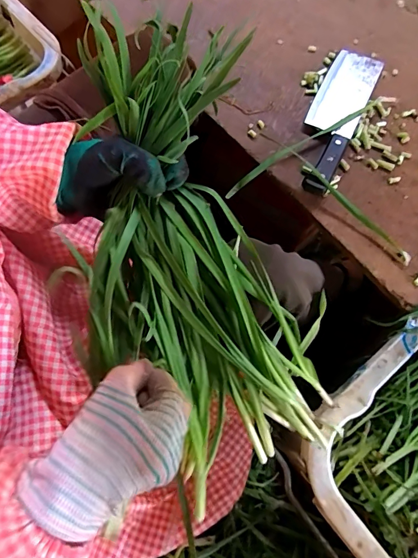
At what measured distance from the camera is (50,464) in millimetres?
245

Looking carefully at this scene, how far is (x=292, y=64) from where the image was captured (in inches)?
21.97

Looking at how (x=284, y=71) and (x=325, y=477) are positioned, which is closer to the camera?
(x=325, y=477)

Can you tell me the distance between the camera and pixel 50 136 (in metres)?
0.308

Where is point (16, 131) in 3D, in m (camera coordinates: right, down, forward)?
(-0.167, -0.128, 0.306)

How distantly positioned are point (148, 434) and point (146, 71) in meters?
0.289

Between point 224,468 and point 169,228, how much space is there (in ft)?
1.087

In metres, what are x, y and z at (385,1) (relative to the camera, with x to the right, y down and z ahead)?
(0.308, -0.488, 0.639)

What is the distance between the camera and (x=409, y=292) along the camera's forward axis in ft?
1.529

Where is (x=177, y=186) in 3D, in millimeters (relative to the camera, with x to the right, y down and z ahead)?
(-28, -82, 323)

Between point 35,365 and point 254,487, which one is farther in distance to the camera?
point 254,487

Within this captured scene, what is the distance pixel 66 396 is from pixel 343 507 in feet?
0.924

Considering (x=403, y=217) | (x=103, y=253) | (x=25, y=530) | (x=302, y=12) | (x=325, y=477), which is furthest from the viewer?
(x=302, y=12)

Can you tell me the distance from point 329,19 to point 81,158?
0.535 metres

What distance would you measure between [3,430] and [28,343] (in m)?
0.080

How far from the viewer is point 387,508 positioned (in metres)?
0.466

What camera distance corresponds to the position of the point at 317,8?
0.606 meters

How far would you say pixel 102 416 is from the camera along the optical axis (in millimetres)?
257

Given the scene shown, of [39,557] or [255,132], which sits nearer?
[39,557]

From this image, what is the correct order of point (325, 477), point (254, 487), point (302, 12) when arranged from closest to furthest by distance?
point (325, 477)
point (254, 487)
point (302, 12)

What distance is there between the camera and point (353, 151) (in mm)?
516

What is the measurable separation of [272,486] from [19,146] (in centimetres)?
56.1

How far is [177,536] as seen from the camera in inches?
18.46
